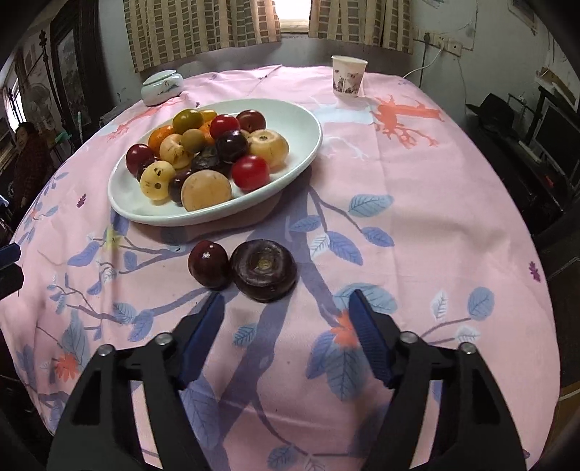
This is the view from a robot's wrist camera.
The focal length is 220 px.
[request] Exceeds 10 cm in width: the dark fruit @ (264,272)?
[reply] No.
[request] So how far is the tan round fruit @ (206,188) from the dark fruit @ (264,272)? Reply in plain English.
[reply] About 7.8 cm apart.
[request] Is the tan round fruit @ (206,188) or the dark fruit @ (264,272) the nearer one? Reply in plain English.
[reply] It looks like the dark fruit is nearer.
[request] Which of these two is further from the camera: the paper cup @ (347,69), the white plate @ (286,118)? Reply in plain English.
[reply] The paper cup is further away.
